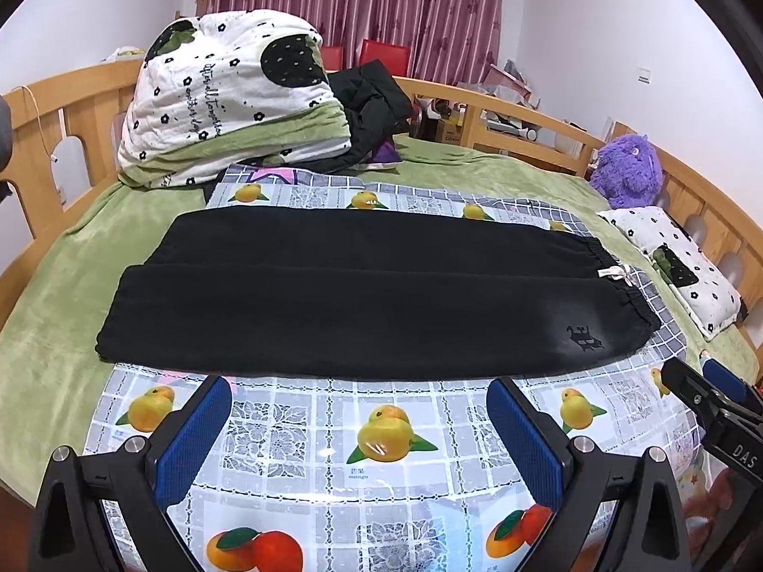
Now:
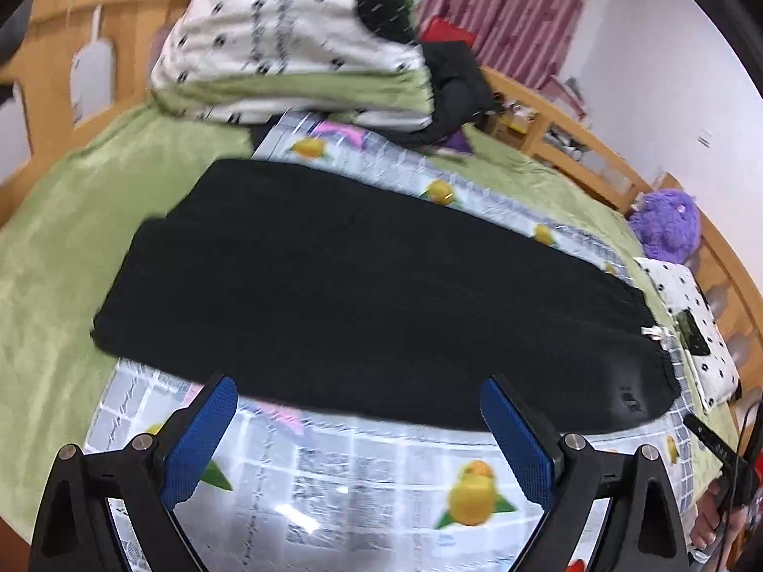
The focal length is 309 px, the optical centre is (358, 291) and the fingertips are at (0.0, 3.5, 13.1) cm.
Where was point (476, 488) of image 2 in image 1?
[389, 429]
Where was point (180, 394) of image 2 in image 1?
[157, 377]
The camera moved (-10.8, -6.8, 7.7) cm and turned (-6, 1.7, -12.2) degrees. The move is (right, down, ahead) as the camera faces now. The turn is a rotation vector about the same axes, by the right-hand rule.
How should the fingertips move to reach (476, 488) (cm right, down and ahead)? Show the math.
Match in image 1: (389, 429)
Lens distortion: too large to triangulate
Depth ~ 22.0 cm
Right of the camera ~ 10.5 cm
Down from the camera ~ 17.6 cm
Offset = (right, down, depth) - fingertips = (10.5, 17.6, 22.0) - (0.0, 3.5, 13.1) = (10.5, 14.1, 8.9) cm
Between the fingers? no
